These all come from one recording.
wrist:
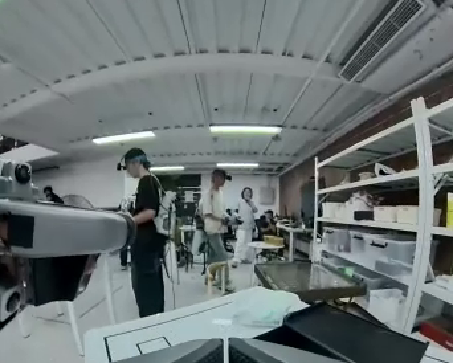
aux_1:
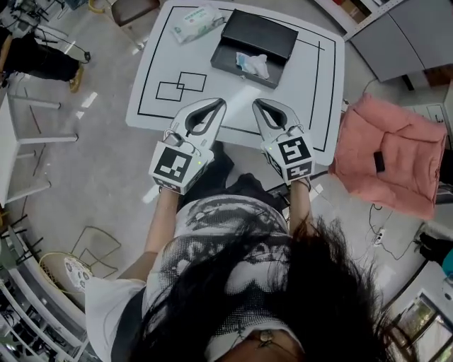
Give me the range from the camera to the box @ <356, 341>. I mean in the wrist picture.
Its depth is about 0.24 m.
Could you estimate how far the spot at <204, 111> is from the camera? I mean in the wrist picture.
The camera is 3.70 m from the spot at <204, 111>.
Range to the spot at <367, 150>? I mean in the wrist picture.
The camera is 2.20 m from the spot at <367, 150>.
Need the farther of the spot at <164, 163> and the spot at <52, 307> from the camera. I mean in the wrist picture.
the spot at <164, 163>
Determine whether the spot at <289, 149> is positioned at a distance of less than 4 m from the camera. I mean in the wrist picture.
no
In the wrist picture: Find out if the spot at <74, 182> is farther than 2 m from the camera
yes
